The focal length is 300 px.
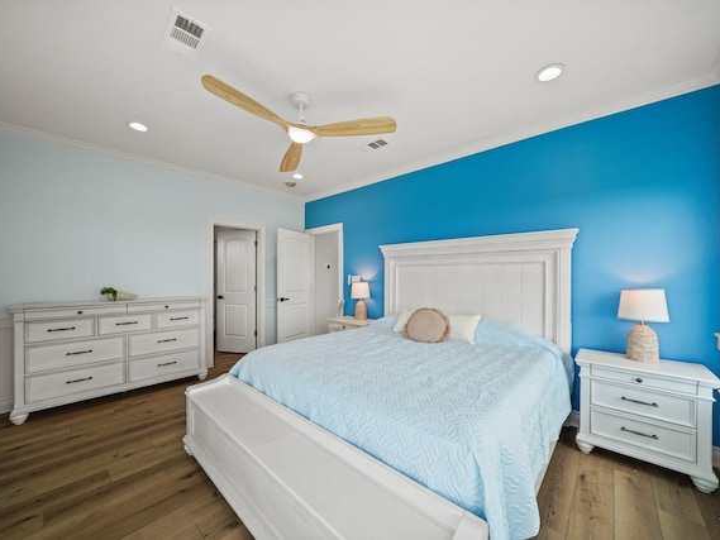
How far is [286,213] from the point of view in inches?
195

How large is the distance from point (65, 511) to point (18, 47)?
2677 mm

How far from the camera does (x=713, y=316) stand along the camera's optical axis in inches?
80.6

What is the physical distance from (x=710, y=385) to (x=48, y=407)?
5069 millimetres

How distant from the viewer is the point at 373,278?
414 cm

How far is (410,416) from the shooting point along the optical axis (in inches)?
50.6

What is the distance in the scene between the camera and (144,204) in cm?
355

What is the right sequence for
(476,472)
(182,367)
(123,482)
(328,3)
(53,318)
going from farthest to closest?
(182,367)
(53,318)
(123,482)
(328,3)
(476,472)

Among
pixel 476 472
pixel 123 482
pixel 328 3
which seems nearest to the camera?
pixel 476 472

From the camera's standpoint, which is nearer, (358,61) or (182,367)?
(358,61)

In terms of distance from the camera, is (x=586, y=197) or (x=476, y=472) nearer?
(x=476, y=472)

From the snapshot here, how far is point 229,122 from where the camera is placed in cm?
266

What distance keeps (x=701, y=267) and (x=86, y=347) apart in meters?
5.06

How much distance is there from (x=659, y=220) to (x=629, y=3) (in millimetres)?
1465

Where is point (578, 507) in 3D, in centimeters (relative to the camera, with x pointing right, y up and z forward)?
(120, -130, 167)

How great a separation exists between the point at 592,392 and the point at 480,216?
179 centimetres

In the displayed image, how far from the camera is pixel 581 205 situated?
8.38ft

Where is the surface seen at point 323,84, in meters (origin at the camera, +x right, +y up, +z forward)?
(-0.26, 1.31, 2.11)

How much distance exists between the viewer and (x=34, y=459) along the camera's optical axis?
2.05 meters

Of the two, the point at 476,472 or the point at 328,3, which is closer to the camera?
the point at 476,472

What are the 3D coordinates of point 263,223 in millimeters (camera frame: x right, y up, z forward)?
(-1487, 729, 4643)

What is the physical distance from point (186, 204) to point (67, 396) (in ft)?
7.71

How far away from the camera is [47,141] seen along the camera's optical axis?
294cm
